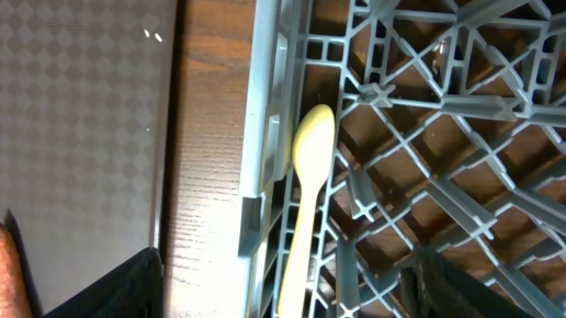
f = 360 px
The spot at pixel (315, 288) is how far from the camera?
The depth is 26.6 centimetres.
Estimate depth: the spot at pixel (551, 57).
Its depth is about 21.1 centimetres.
What depth would a depth sensor at the camera report for the spot at pixel (470, 167)?
22.5 centimetres, roughly.
Work out how far the spot at pixel (525, 192) is from the camera's viewpoint.
About 22.3 centimetres from the camera.
Say the depth of the spot at pixel (194, 264).
The spot at pixel (194, 264) sits about 28.9 centimetres away.
Depth reading at the spot at pixel (3, 131)?
Roughly 29.2 centimetres from the viewpoint.
What's the range from the camera to the spot at pixel (29, 301)?
I'd say 31.6 centimetres.
Could you tell me how far apart the spot at pixel (3, 131) and the spot at pixel (29, 301) really are?
Looks like 15.2 centimetres.
